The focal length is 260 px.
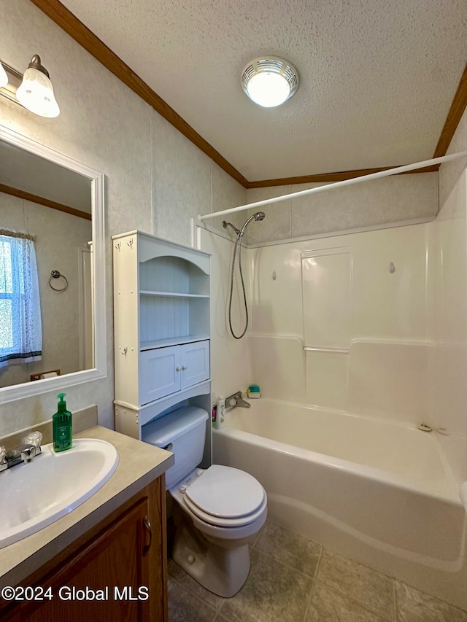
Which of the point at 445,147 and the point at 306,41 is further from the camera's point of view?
the point at 445,147

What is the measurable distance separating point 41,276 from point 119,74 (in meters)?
1.14

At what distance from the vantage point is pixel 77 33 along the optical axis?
1150 mm

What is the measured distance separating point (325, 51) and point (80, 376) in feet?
6.12

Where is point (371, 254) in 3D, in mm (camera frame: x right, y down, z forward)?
(1136, -462, 2111)

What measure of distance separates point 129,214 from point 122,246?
0.25 m

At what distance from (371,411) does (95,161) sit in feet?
8.40

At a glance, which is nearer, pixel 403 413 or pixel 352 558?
pixel 352 558

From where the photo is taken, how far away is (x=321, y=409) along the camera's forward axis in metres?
2.30

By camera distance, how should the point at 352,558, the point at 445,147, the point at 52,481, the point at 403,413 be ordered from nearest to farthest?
1. the point at 52,481
2. the point at 352,558
3. the point at 445,147
4. the point at 403,413

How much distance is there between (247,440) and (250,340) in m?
1.06

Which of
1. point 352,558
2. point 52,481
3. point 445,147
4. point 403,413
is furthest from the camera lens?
point 403,413

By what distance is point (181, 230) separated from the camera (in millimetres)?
1791

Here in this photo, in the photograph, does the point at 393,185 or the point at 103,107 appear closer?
the point at 103,107

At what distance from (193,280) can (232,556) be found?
61.6 inches

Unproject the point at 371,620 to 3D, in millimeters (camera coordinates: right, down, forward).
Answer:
(613, 1382, 1146)

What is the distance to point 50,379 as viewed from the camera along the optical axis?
3.56ft

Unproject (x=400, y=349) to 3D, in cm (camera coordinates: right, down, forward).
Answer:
(131, 30, 202)

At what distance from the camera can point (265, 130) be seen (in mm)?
1691

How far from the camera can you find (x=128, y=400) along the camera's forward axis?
4.17 ft

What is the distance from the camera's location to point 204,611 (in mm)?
1193

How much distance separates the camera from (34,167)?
3.45 ft

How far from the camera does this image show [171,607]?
121 centimetres
